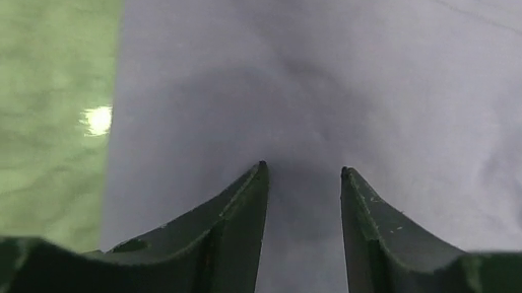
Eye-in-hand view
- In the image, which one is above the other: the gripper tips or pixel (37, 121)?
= pixel (37, 121)
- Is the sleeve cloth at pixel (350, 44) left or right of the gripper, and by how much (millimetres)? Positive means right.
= 18
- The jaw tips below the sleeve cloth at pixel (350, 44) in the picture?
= yes
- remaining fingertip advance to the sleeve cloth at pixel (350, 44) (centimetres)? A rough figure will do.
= 4
